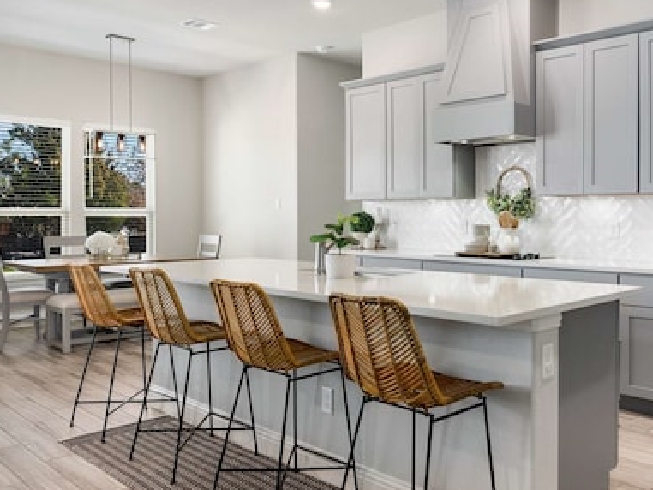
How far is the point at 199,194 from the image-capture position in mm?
9058

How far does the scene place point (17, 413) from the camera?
435cm

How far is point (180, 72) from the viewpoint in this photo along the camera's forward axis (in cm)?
865

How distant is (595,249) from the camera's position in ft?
15.7

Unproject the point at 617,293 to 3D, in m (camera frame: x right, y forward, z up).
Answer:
(1.17, 2.63, -0.20)

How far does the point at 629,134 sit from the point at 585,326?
2.17 metres

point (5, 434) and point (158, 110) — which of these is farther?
point (158, 110)

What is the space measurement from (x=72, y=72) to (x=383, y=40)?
3818 millimetres

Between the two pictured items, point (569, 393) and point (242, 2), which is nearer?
point (569, 393)

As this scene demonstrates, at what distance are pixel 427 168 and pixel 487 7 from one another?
1394 millimetres

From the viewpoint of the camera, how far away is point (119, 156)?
8.19 m

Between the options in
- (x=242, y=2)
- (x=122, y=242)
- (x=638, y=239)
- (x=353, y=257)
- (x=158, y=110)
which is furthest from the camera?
(x=158, y=110)

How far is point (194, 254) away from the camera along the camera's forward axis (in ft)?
30.0

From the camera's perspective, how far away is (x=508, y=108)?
467cm

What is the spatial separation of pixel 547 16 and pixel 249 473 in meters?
3.78

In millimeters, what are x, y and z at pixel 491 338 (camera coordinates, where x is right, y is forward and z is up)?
(610, 2459, -345)

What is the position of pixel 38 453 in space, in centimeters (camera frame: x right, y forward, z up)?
(-150, 364, -109)

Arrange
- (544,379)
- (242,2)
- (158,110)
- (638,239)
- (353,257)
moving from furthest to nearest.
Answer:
(158,110), (242,2), (638,239), (353,257), (544,379)

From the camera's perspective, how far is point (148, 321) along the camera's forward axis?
3492 mm

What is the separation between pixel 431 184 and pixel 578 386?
3.19m

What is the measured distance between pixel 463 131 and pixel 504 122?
383 mm

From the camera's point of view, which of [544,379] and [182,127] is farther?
[182,127]

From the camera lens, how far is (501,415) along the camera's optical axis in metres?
2.43
